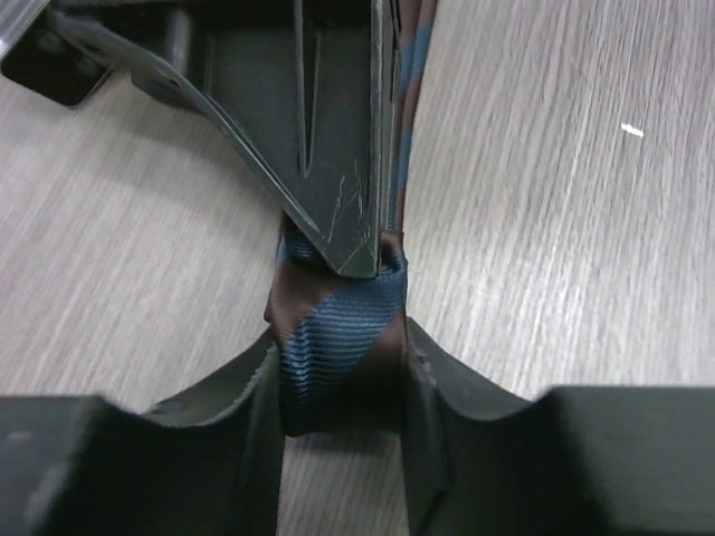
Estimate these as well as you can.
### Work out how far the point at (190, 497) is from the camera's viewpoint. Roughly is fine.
Depth: 0.05 meters.

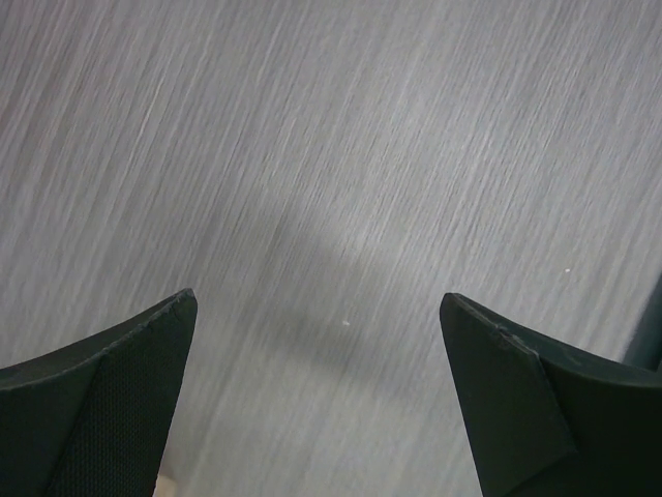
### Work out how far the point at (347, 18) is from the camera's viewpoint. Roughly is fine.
Depth: 0.24 meters.

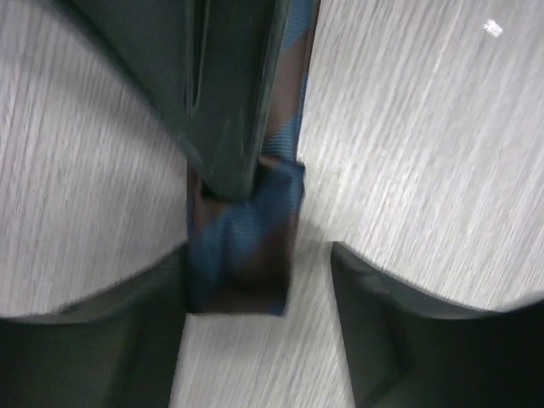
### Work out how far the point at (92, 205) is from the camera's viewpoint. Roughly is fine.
Depth: 0.15 meters.

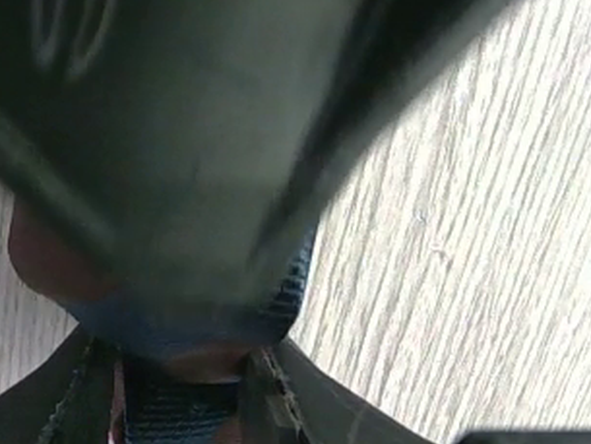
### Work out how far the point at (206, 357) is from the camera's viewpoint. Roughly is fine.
Depth: 0.12 meters.

